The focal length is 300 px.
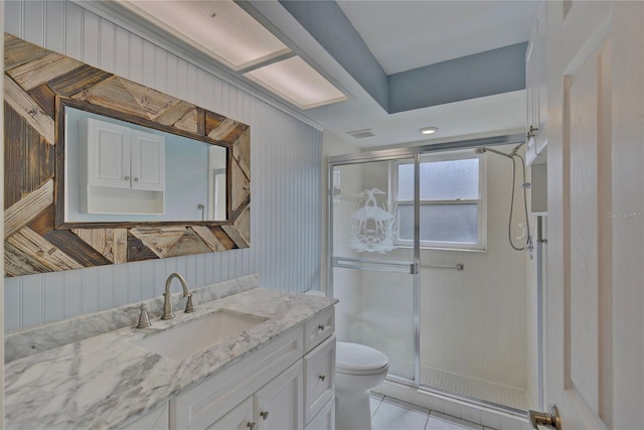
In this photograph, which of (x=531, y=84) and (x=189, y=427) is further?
(x=531, y=84)

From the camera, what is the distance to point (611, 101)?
41cm

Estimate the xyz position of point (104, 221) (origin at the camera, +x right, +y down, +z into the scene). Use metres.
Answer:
(-0.83, 0.02, 1.13)

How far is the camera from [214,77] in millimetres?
1554

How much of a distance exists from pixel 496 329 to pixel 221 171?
2.58 m

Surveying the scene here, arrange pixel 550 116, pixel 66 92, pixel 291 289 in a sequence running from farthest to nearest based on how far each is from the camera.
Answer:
pixel 291 289, pixel 66 92, pixel 550 116

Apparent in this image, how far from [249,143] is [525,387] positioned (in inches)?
115

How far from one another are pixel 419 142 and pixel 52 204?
9.43ft

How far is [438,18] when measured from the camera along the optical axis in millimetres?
1609

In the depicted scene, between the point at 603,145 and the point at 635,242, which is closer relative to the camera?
the point at 635,242

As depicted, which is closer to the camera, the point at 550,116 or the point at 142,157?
the point at 550,116

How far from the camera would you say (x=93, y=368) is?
0.86m

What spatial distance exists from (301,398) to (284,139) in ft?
5.14

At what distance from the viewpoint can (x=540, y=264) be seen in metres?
1.76

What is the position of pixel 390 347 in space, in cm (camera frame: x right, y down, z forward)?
(59, 114, 254)

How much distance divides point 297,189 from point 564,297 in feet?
6.03

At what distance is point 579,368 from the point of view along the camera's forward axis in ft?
1.68

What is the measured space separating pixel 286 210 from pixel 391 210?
0.93 metres

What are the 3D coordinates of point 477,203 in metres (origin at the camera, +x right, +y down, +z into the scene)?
(1.40, -0.10, 2.66)

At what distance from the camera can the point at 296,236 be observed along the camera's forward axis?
2.24 meters

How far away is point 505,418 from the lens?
6.49 feet

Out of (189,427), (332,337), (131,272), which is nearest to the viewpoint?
(189,427)

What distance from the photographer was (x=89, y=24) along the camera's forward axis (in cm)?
107
